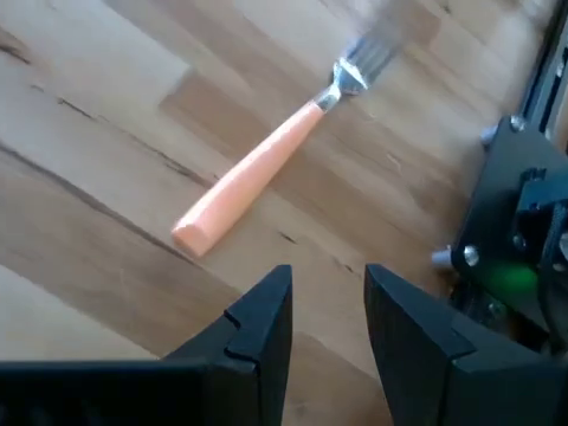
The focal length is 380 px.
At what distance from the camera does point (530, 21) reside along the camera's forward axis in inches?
13.11

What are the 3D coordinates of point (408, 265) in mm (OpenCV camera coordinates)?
(76, 32, 234)

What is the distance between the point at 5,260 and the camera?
0.553ft

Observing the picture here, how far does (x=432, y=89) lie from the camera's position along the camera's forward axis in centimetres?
27.4

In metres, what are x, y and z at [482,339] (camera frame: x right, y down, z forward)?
(0.033, 0.021, 0.064)

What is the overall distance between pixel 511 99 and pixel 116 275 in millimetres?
308

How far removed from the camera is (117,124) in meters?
0.197

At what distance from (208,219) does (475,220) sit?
0.154 meters

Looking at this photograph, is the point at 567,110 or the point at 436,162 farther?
the point at 567,110

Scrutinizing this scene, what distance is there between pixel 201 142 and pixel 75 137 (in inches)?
2.37

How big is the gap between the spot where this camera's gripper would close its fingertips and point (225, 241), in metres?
0.102

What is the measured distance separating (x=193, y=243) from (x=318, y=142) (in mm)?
99

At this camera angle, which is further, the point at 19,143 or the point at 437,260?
the point at 437,260

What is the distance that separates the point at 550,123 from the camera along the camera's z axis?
0.285 meters

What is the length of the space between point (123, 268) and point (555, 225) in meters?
0.224

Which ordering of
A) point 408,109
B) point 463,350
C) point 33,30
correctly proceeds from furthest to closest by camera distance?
1. point 408,109
2. point 33,30
3. point 463,350

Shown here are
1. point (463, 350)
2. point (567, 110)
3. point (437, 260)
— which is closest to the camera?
point (463, 350)

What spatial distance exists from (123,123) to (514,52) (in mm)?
310

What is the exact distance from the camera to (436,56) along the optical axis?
0.929ft

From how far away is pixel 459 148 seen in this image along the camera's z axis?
0.883ft

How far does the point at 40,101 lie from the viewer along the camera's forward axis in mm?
187

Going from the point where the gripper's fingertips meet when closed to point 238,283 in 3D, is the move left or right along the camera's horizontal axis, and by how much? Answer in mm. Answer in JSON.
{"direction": "left", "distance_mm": 37}

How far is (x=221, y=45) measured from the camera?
22.6 cm

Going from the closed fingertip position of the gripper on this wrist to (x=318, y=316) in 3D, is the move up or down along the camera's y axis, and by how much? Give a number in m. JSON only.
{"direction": "down", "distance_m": 0.037}

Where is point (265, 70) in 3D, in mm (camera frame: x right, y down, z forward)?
(-11, -85, 232)

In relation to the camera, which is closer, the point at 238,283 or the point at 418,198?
the point at 238,283

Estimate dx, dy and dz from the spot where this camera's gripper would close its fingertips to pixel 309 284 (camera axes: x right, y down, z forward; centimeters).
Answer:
(0.0, 2.0, 10.2)
